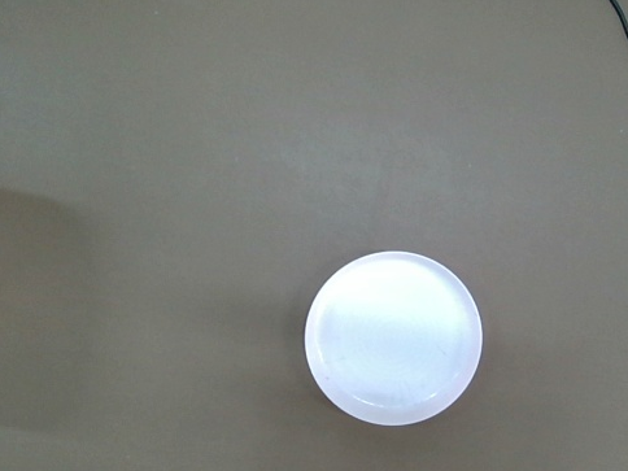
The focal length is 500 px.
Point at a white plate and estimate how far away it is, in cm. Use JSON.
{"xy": [392, 326], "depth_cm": 53.6}
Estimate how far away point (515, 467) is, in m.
0.563
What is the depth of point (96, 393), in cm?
55.0
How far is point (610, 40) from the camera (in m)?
0.503
